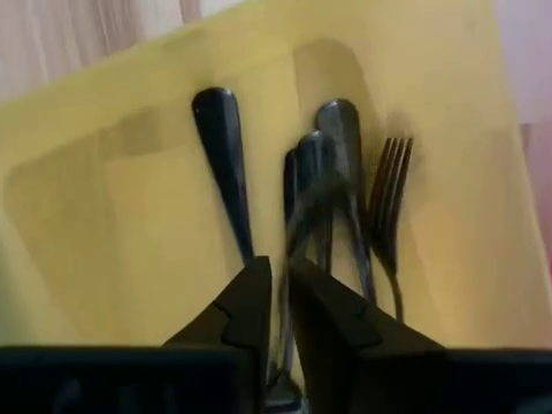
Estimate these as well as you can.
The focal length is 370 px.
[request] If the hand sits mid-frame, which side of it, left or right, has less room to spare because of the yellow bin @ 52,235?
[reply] left
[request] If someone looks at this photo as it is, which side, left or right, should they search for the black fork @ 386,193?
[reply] right
